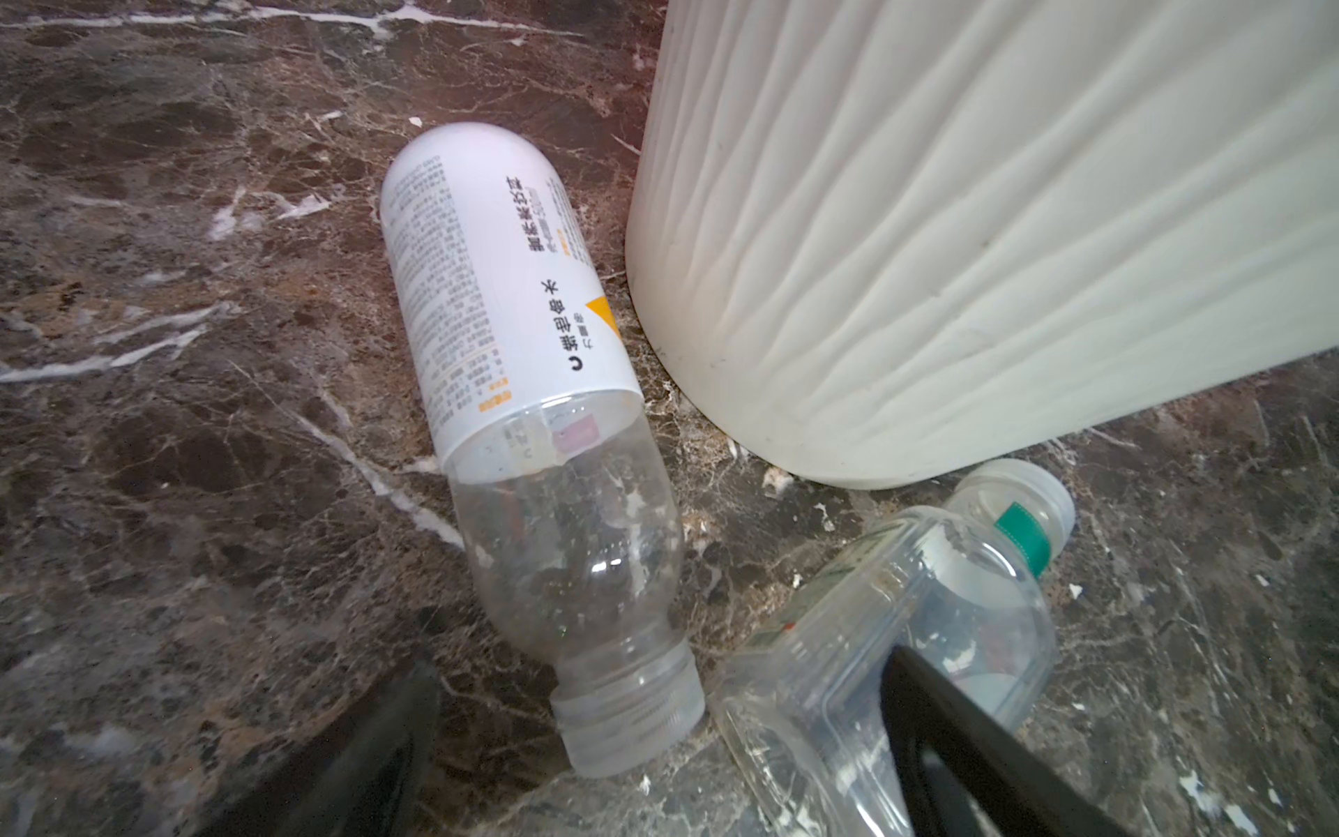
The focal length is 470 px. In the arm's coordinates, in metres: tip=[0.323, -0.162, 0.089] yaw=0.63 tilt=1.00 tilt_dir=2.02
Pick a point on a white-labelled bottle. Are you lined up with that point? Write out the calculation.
White-labelled bottle: pixel (508, 289)
Where the gripper would land, going straight down: (618, 678)
Error right in the image ≈ -0.041 m
Error up in the image ≈ 0.090 m
Image right, in the arm's axes = (cos(yaw), sin(yaw)) = (cos(0.63), sin(0.63)) = (0.808, 0.589)
Image up, in the arm's axes = (-sin(yaw), cos(yaw)) = (-0.589, 0.808)
Move = error right * image right + error up * image up = -0.041 * (0.808, 0.589) + 0.090 * (-0.589, 0.808) = (-0.086, 0.049) m
Target = tip + move = (0.323, -0.162) + (-0.086, 0.049) = (0.237, -0.113) m
Distance to move = sqrt((-0.086)^2 + 0.049^2) = 0.099 m
Lined up (within 0.02 m)? 0.099 >= 0.02, so no
